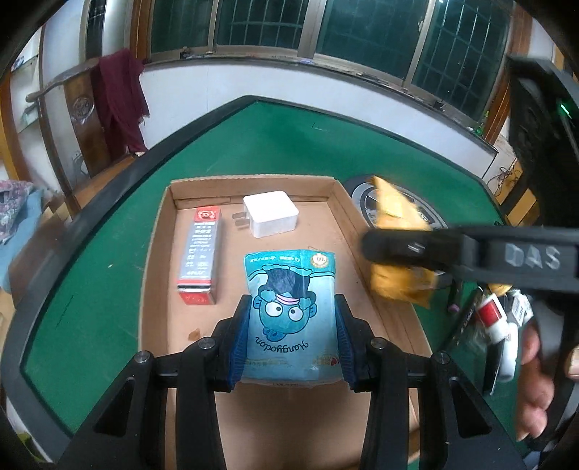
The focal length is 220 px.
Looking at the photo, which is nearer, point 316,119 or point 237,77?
point 316,119

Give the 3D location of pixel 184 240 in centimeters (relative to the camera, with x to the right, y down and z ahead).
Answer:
(-10.8, -0.6, 21.0)

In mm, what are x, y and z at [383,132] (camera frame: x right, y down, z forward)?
(281, -341, 565)

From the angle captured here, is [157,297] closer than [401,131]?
Yes

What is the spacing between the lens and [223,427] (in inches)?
4.53

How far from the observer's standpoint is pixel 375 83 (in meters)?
0.91

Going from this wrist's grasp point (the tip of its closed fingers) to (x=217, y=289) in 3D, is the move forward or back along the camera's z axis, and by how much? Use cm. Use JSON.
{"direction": "forward", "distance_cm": 5.3}

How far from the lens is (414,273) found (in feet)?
0.38

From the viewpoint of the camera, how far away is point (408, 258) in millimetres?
99

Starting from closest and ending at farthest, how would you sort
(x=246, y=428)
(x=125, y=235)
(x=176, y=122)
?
1. (x=246, y=428)
2. (x=125, y=235)
3. (x=176, y=122)

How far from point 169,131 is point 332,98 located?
1.15 metres

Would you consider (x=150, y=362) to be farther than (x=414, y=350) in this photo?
No

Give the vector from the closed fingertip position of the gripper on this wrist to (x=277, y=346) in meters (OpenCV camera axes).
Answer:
(-0.006, 0.013, -0.033)

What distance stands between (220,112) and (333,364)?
0.56 meters

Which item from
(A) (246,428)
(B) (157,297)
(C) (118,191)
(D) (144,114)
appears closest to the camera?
(A) (246,428)

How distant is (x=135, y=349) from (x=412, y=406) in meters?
0.24

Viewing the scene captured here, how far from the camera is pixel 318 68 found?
0.93m

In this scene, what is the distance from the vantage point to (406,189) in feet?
1.20

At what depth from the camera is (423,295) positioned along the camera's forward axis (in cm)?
12.2

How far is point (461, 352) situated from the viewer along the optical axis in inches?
6.97

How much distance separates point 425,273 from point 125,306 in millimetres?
238

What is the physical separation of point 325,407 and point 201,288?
134 millimetres

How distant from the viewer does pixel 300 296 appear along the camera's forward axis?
0.366 feet

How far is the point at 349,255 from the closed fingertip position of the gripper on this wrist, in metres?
0.13

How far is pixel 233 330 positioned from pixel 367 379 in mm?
57

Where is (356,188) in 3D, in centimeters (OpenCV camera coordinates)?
(10.5, -8.9, 32.9)

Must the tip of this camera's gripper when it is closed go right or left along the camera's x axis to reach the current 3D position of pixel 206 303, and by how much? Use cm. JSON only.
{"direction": "left", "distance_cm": 6.9}
